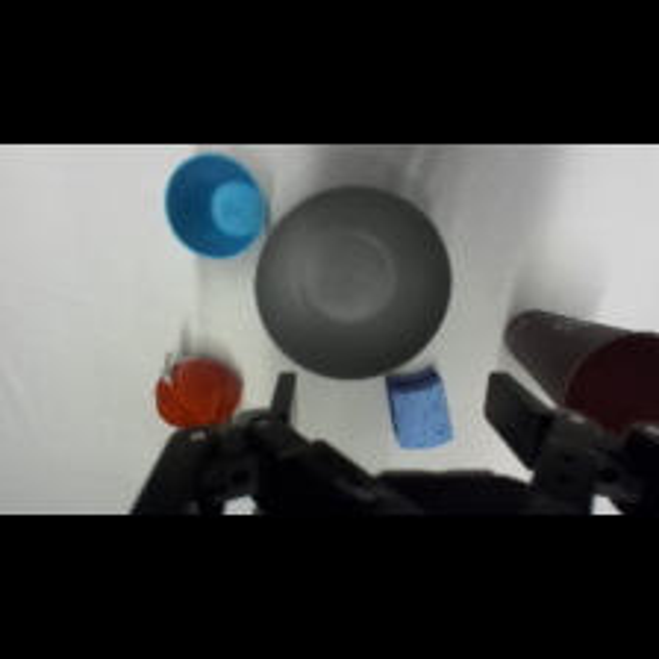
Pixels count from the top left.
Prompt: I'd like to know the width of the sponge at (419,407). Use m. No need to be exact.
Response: about 0.06 m

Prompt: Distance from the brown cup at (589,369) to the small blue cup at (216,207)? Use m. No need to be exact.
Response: about 0.40 m

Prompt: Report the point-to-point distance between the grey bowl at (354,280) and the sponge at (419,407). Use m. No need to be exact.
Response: about 0.15 m

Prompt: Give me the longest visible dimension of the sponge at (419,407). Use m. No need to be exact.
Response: about 0.08 m

